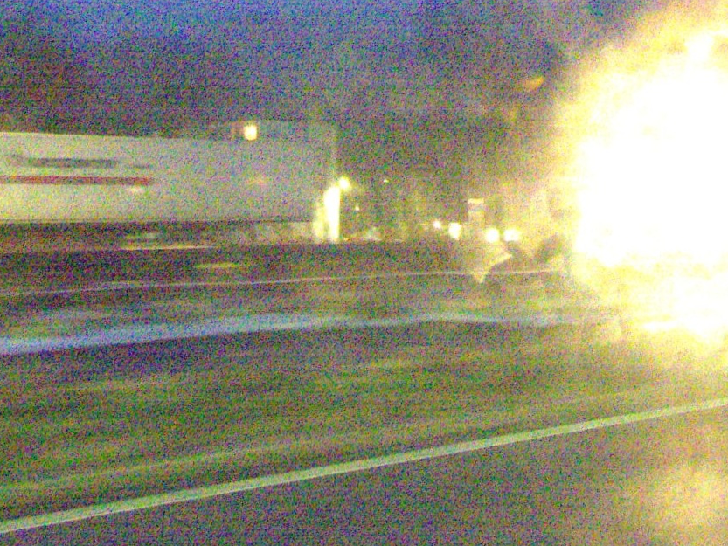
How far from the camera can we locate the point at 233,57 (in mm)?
43010

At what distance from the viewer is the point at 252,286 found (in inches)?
406

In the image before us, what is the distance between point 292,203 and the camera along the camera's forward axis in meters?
32.4

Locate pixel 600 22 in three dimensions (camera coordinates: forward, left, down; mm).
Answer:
(11798, -3295, -3350)

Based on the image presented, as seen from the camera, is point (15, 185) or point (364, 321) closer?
point (364, 321)

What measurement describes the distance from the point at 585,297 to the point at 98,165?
2164 cm

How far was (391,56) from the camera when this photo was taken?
2233 inches

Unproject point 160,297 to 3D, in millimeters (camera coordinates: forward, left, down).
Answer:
(9570, 2269, 260)

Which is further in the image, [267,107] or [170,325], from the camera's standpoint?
[267,107]

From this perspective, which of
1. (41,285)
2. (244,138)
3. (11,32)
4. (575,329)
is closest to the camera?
(575,329)

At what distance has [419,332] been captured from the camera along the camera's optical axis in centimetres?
890

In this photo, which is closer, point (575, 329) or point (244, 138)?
point (575, 329)

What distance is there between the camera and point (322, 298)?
9.59 m

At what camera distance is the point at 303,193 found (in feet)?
107

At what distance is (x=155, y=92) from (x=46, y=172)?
1580 centimetres

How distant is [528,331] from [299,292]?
286 centimetres

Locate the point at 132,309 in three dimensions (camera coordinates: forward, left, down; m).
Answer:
(8.68, 2.34, 0.35)

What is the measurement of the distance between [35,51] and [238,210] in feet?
45.5

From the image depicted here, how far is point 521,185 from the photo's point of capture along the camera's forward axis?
41460mm

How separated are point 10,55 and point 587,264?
28.4 meters

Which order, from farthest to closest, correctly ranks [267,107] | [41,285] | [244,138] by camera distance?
[267,107]
[244,138]
[41,285]

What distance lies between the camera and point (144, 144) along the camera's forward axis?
29.2 metres

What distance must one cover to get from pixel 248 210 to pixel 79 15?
48.6 feet
